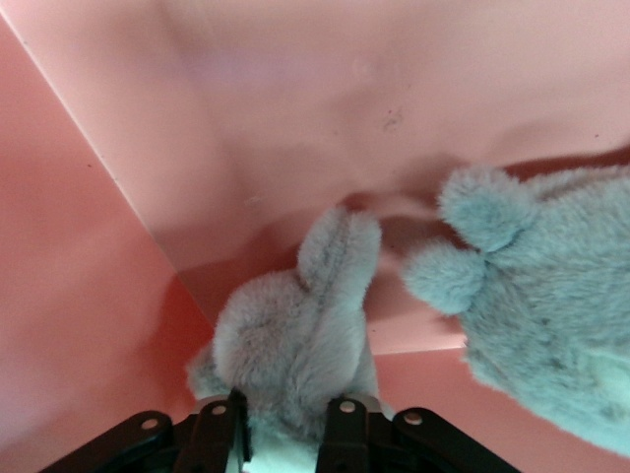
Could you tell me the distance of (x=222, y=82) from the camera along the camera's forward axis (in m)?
0.124

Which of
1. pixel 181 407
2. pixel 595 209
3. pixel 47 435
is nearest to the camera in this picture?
pixel 595 209

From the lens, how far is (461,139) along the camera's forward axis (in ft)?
0.416

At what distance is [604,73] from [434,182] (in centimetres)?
5.7

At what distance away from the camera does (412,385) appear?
192 mm

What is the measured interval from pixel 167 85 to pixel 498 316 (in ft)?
0.421

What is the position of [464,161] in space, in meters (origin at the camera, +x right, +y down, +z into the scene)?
(0.051, -0.027, 0.132)

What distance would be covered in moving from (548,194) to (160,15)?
12.8 cm

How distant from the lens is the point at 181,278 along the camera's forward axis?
0.618 ft

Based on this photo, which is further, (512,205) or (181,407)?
(181,407)

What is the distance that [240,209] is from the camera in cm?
15.5

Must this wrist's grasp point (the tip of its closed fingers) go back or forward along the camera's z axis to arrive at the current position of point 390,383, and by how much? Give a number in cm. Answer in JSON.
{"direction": "forward", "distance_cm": 3.3}

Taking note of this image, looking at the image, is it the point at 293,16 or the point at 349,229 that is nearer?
the point at 293,16

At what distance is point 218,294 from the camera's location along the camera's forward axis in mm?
192

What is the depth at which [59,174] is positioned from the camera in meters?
0.136

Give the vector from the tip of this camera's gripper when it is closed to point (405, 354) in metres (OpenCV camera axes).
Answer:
(0.058, 0.003, 0.041)

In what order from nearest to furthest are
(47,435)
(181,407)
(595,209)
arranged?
(595,209) → (47,435) → (181,407)

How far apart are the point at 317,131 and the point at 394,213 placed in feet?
0.144

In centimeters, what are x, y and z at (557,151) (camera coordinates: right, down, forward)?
(8.0, -2.9, 12.6)

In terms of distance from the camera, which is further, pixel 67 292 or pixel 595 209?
pixel 67 292

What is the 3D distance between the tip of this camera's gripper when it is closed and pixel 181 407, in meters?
0.063

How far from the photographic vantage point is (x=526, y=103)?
117 mm

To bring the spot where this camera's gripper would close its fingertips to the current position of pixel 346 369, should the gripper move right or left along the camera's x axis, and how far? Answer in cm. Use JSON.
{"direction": "right", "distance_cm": 2.1}

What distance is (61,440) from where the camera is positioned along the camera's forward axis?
0.420 ft

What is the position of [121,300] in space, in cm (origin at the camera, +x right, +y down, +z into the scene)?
(-8.1, 2.6, 15.7)

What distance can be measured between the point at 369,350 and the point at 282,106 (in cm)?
9.3

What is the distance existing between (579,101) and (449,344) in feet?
0.415
